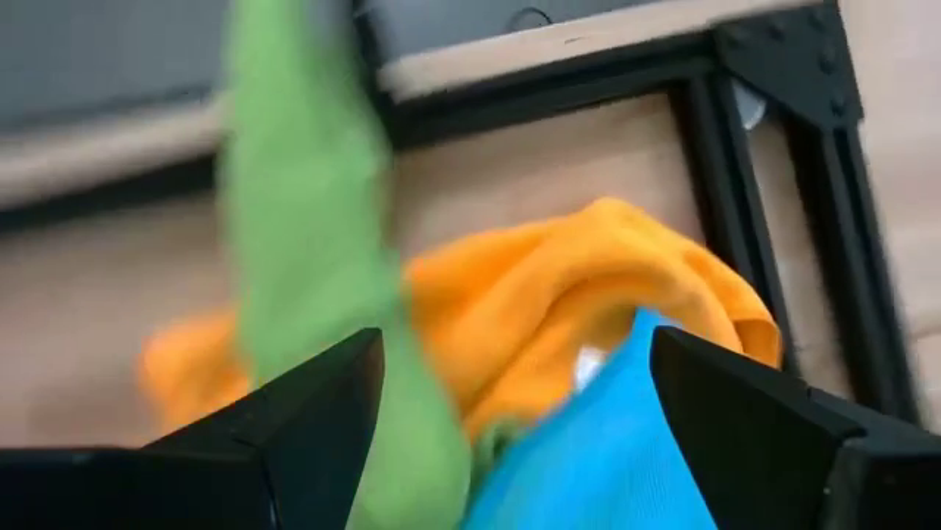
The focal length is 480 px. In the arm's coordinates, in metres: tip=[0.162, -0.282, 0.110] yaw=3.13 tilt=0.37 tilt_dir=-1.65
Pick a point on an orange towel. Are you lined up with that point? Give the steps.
Orange towel: pixel (527, 293)
Where the gripper would land: (497, 311)
Offset right in the image: about 0.014 m
Offset up in the image: about 0.008 m
Image right, in the arm's axes = (cos(yaw), sin(yaw)) = (cos(3.13), sin(3.13)) = (-1.000, 0.012)
Image up, in the arm's axes = (-sin(yaw), cos(yaw)) = (-0.012, -1.000)
Move = offset right * image right + offset up * image up = 0.014 * (-1.000, 0.012) + 0.008 * (-0.012, -1.000) = (-0.014, -0.008) m
Goal = tip + move = (0.162, -0.282) + (-0.014, -0.008) = (0.148, -0.290) m
Length of the move = sqrt((-0.014)^2 + (-0.008)^2) = 0.016 m
Lined up (within 0.02 m)? 0.016 < 0.02, so yes
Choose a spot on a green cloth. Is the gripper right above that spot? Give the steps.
Green cloth: pixel (318, 274)
Where the gripper would land: (497, 311)
Offset right in the image: about -0.069 m
Offset up in the image: about 0.016 m
Image right, in the arm's axes = (cos(yaw), sin(yaw)) = (cos(3.13), sin(3.13)) = (-1.000, 0.012)
Image up, in the arm's axes = (-sin(yaw), cos(yaw)) = (-0.012, -1.000)
Move = offset right * image right + offset up * image up = -0.069 * (-1.000, 0.012) + 0.016 * (-0.012, -1.000) = (0.069, -0.017) m
Goal = tip + move = (0.162, -0.282) + (0.069, -0.017) = (0.231, -0.299) m
Length of the move = sqrt(0.069^2 + (-0.017)^2) = 0.071 m
Lined up (within 0.02 m)? 0.071 >= 0.02, so no
